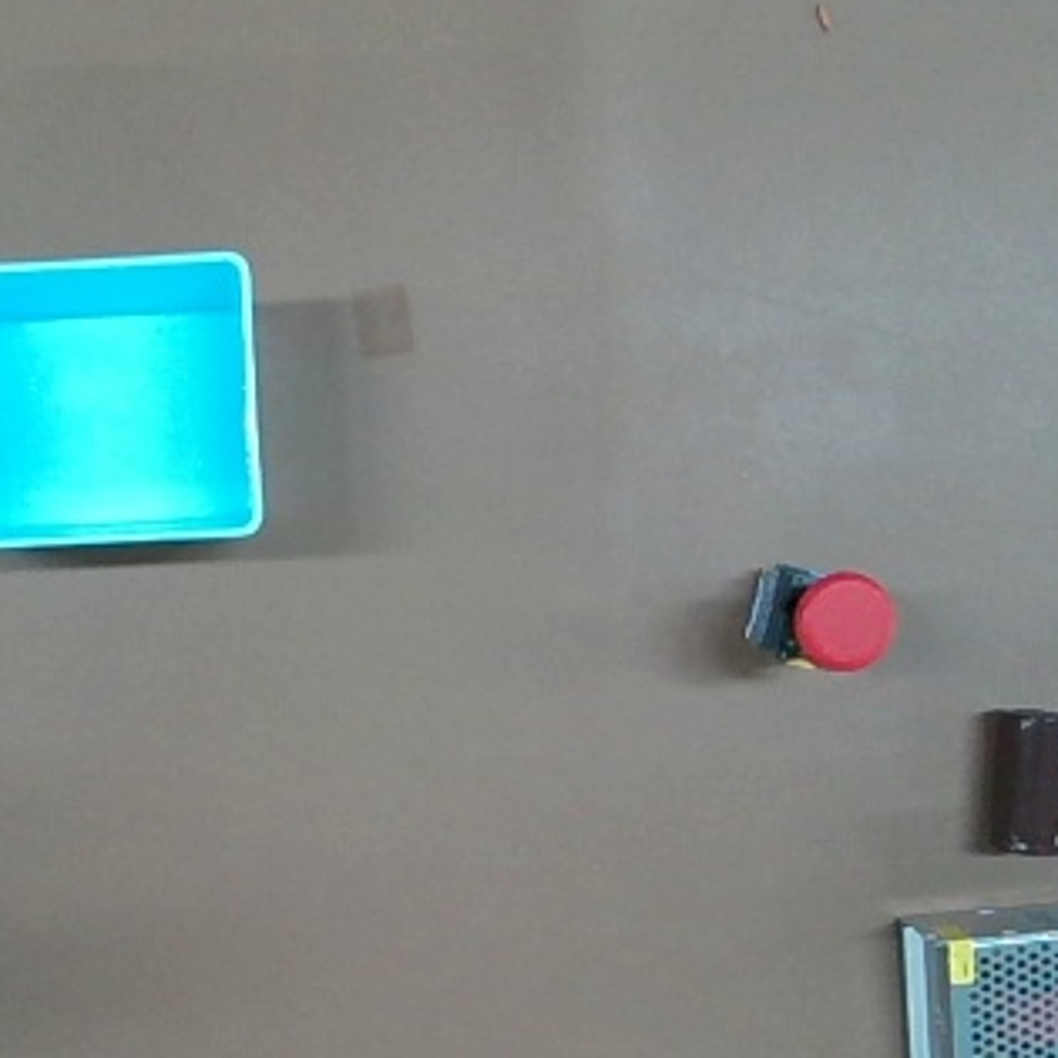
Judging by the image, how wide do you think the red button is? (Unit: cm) 3.9
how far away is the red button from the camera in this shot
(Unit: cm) 49.8
